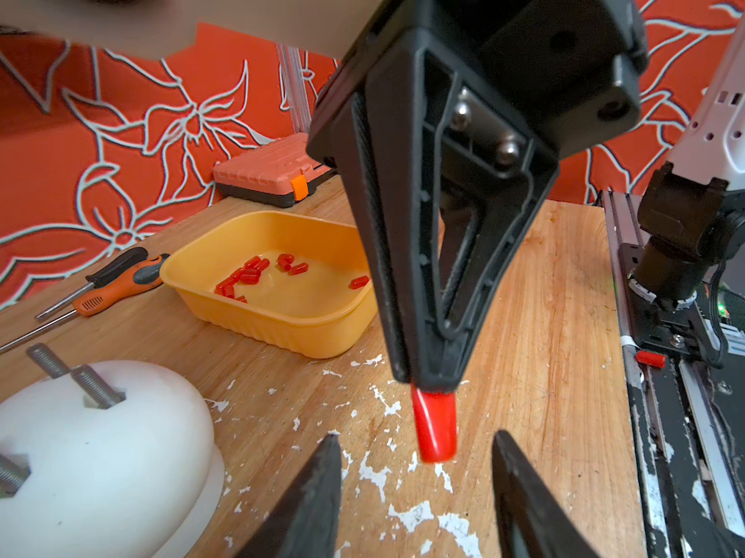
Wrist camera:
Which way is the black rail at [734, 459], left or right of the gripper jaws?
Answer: Right, judging by the image.
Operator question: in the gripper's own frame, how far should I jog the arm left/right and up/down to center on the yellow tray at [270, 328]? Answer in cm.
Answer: The gripper should go 14.0 centimeters to the left and 10.1 centimeters down.
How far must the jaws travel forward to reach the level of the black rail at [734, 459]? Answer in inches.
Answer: Estimated 3.7 inches.
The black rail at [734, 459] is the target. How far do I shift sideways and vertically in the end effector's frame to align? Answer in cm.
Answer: The in-plane displacement from the gripper axis to the black rail at [734, 459] amounts to 25.4 centimeters to the right and 14.9 centimeters down.
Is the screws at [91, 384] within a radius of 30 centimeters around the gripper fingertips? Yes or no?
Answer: yes
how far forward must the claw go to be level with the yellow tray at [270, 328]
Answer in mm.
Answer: Around 190 millimeters to go.
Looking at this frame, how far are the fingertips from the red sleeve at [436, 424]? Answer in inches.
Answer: 0.7 inches in a straight line.
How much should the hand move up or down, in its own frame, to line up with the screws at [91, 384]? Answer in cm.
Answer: The TCP, moving up or down in the gripper frame to center on the screws at [91, 384], needs to go 3.5 centimeters down.
